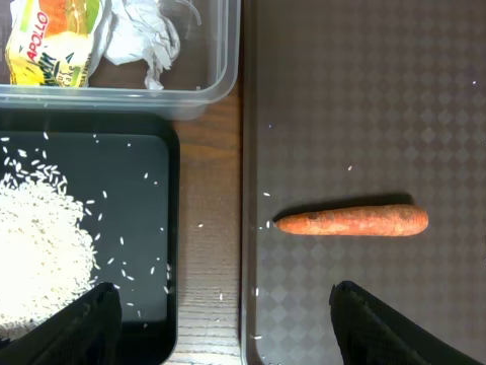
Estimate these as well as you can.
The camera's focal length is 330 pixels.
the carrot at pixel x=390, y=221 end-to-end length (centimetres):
12.5
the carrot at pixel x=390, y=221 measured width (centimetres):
2.3
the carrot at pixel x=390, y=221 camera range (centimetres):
27.1
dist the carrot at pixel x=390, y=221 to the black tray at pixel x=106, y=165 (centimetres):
23.8
